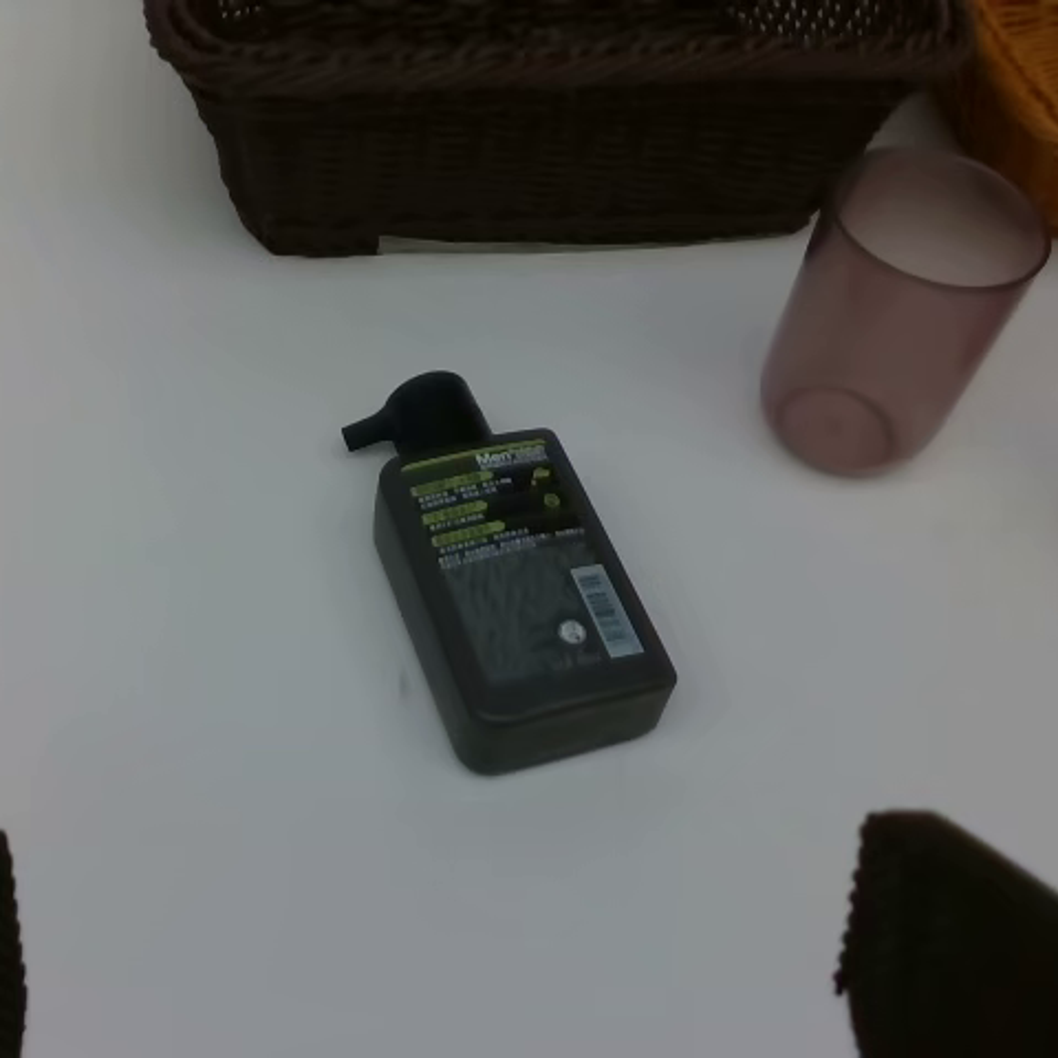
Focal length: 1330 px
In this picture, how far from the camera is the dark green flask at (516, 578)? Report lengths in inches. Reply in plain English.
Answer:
15.7 inches or so.
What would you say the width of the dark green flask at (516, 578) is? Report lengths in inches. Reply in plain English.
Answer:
About 2.7 inches, judging by the image.
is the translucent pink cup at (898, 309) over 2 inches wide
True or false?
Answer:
true
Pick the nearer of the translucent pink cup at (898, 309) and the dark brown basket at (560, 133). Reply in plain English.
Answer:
The translucent pink cup is the nearer one.
